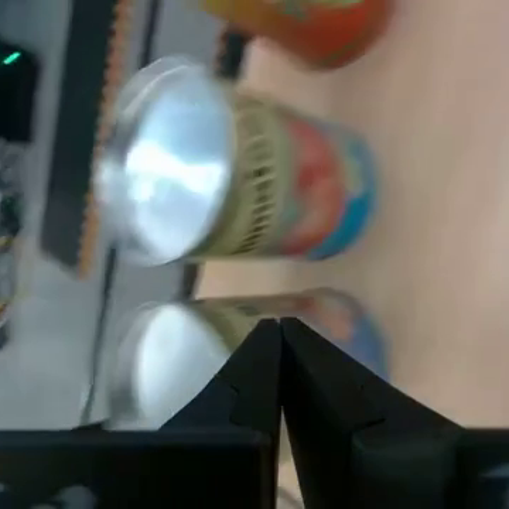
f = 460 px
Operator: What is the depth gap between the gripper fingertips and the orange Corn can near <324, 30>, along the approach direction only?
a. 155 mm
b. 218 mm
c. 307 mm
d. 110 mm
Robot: d. 110 mm
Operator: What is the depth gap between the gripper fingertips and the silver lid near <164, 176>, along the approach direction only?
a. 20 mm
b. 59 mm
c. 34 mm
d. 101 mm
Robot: b. 59 mm
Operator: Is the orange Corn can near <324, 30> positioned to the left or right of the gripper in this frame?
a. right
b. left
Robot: a. right
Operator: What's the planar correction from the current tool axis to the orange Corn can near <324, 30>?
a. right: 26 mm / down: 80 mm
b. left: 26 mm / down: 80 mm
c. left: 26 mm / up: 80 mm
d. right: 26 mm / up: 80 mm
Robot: d. right: 26 mm / up: 80 mm
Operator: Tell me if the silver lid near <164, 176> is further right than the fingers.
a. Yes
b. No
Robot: b. No
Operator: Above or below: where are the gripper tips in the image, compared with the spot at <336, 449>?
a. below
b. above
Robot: b. above
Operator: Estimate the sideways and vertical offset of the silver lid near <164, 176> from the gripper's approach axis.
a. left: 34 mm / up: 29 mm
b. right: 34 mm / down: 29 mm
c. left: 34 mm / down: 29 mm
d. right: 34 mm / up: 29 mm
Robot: a. left: 34 mm / up: 29 mm
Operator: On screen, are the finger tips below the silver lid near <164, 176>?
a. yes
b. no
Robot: a. yes
